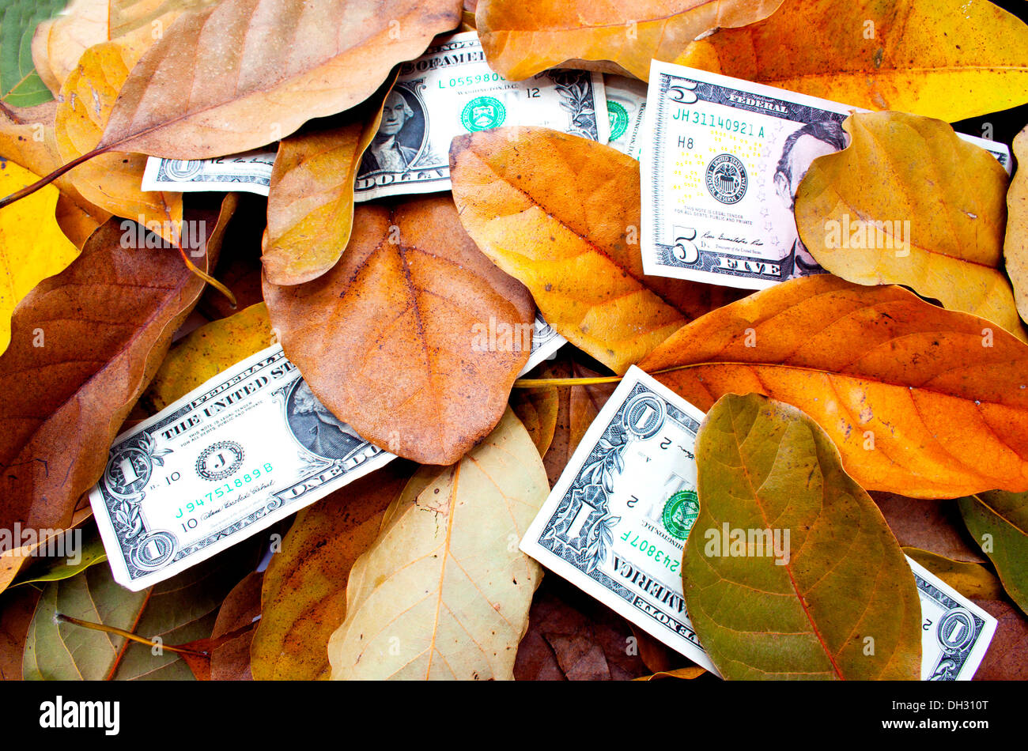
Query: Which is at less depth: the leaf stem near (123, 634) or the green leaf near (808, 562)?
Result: The green leaf, it seems.
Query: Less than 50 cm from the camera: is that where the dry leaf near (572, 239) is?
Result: yes
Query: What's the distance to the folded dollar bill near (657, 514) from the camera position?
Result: Maybe 26.3 cm.
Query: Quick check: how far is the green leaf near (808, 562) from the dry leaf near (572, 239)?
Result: approx 12.5 cm
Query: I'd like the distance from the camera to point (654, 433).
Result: Roughly 26.1 cm.
